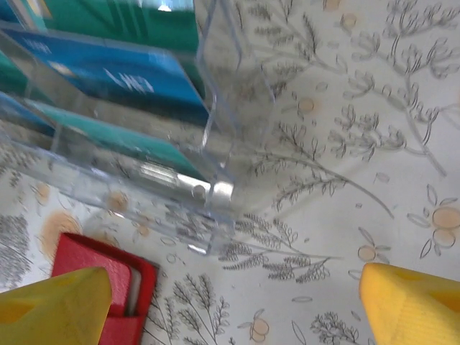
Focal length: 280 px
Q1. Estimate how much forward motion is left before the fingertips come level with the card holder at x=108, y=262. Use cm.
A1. Around 6.9 cm

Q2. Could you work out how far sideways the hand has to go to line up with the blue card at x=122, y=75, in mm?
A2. Left: 45 mm

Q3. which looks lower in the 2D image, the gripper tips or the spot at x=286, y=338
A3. The spot at x=286, y=338

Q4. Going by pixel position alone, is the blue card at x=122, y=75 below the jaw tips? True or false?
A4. False

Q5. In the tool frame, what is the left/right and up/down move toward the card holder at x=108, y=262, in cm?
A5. Left: 8.0 cm, down: 5.7 cm

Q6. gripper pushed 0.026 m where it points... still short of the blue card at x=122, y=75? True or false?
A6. True

